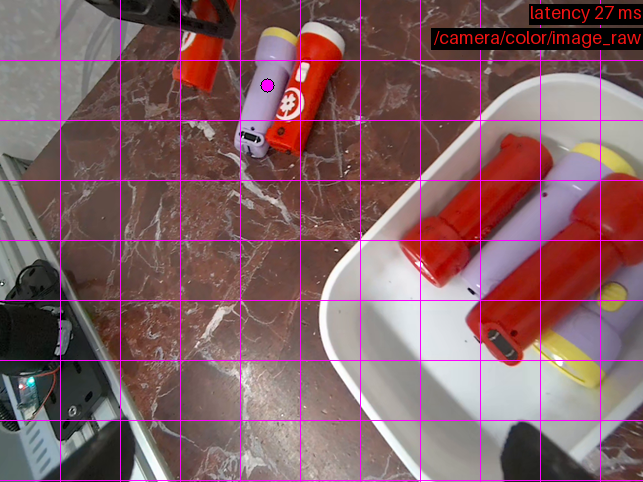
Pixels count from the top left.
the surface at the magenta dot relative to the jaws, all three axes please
left: 5.0 cm, up: 3.6 cm, forward: 33.5 cm

